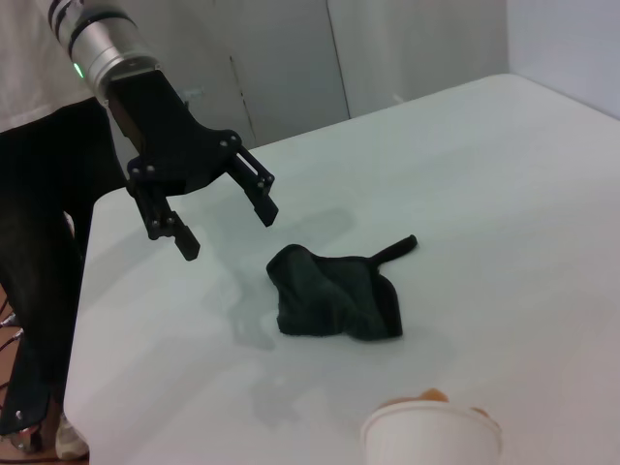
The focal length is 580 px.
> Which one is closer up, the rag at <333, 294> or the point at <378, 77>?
rag at <333, 294>
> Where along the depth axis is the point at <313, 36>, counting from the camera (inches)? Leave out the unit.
69.2
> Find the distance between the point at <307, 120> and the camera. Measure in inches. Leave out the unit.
74.1
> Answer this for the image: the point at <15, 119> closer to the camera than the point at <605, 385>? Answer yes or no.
No.
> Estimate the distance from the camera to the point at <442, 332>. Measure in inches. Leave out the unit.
16.8
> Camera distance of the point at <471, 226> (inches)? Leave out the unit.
20.9
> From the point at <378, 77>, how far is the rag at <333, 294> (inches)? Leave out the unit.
48.9
